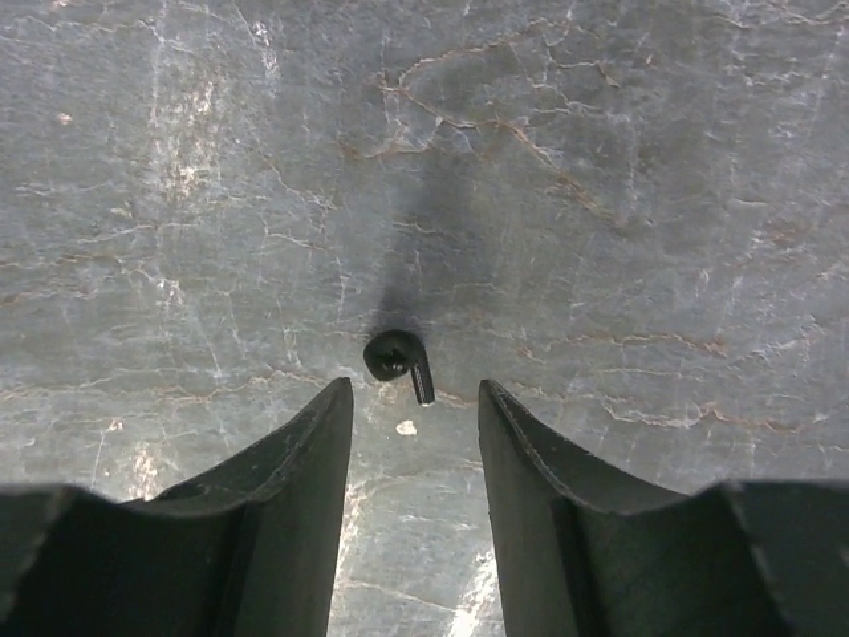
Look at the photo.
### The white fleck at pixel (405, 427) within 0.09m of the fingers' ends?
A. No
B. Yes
B.

